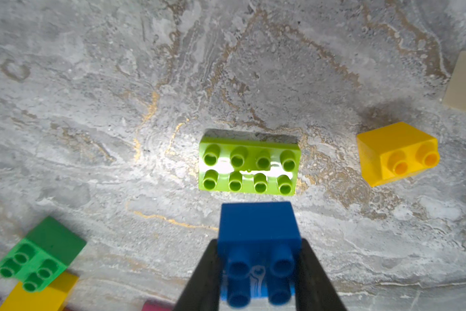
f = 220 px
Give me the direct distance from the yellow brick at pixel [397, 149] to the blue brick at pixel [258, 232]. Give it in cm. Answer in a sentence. The distance of the yellow brick at pixel [397, 149] from the blue brick at pixel [258, 232] is about 8.9 centimetres.
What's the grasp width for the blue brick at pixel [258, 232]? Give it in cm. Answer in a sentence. The blue brick at pixel [258, 232] measures 3.0 centimetres across.
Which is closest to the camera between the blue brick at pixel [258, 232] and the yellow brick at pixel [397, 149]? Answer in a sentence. Comparing the blue brick at pixel [258, 232] with the yellow brick at pixel [397, 149], the nearer to the camera is the blue brick.
